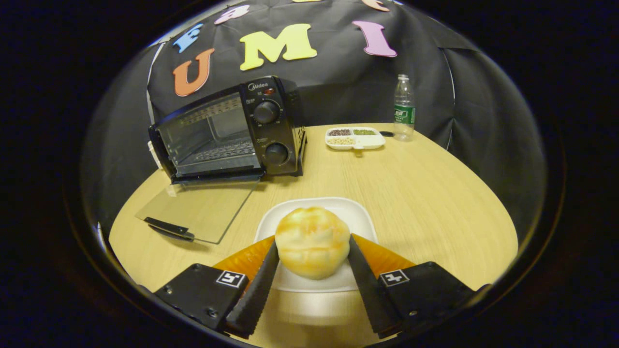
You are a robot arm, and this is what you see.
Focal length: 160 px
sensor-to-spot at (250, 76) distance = 49.5 cm
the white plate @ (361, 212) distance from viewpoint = 19.3 cm
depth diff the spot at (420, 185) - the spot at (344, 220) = 3.6 cm
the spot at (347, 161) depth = 32.4 cm
